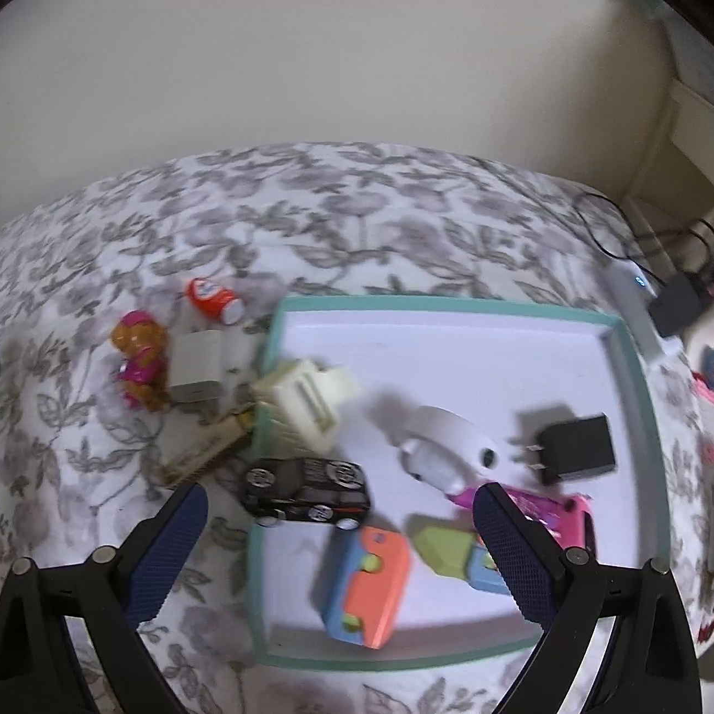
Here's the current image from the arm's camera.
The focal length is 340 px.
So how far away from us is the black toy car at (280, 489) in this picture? 15.9 centimeters
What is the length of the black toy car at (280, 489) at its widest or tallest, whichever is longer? 6.5 centimeters
